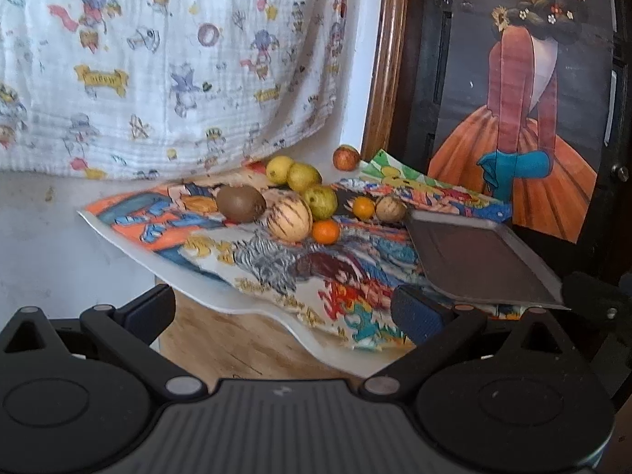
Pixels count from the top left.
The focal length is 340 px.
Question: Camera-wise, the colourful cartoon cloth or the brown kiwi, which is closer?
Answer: the colourful cartoon cloth

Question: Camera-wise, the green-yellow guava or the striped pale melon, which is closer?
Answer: the striped pale melon

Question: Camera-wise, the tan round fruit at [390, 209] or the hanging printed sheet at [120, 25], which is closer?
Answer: the hanging printed sheet

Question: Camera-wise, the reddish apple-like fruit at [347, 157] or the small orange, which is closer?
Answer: the small orange

